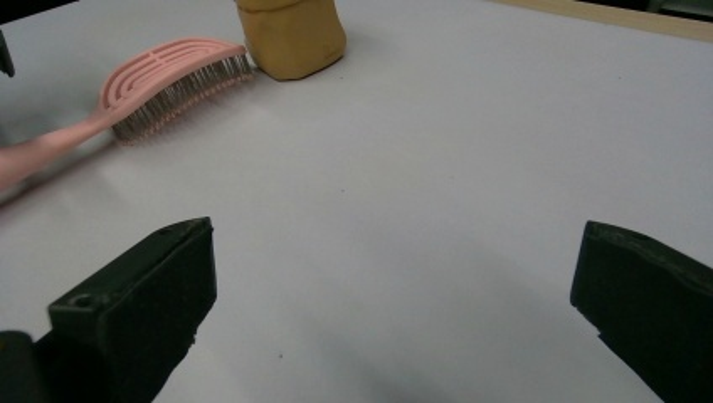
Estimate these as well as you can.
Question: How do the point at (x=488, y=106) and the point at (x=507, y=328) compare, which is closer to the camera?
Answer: The point at (x=507, y=328) sits closer.

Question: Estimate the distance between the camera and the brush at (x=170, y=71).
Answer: Maybe 26.6 centimetres.

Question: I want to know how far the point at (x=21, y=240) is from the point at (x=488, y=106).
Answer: About 31.0 centimetres, straight-line.

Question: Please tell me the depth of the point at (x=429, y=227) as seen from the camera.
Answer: About 19.1 centimetres from the camera.

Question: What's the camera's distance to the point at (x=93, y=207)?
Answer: I'd estimate 23.3 centimetres.

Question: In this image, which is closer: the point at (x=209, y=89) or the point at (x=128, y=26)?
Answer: Should be the point at (x=209, y=89).

